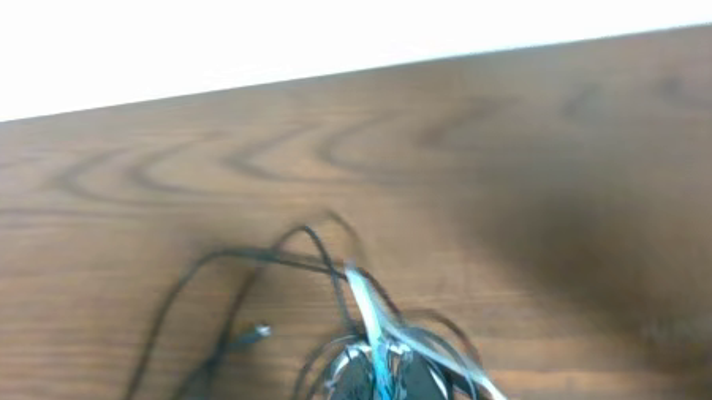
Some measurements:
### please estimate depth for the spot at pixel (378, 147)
0.506 m

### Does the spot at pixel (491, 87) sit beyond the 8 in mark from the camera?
yes

